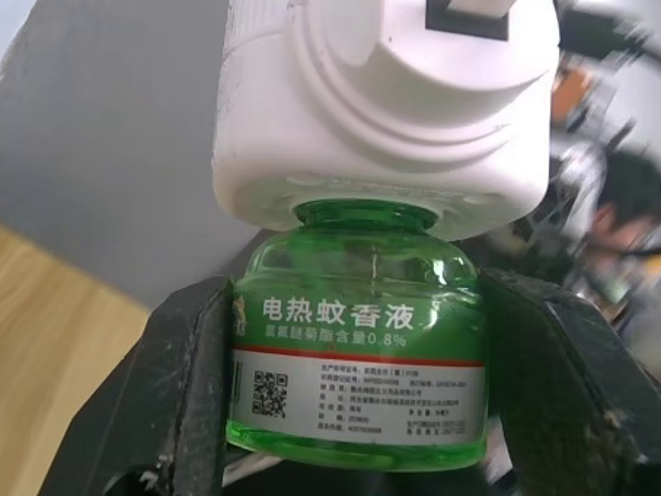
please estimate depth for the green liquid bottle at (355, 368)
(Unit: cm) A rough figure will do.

The depth is 8 cm.

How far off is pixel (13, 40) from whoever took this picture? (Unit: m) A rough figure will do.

I'd say 0.62 m.

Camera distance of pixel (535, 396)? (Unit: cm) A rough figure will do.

The depth is 8 cm.

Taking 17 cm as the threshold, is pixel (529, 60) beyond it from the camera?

Nope

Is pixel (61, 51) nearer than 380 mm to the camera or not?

Nope

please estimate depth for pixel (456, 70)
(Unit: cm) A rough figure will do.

Its depth is about 7 cm.

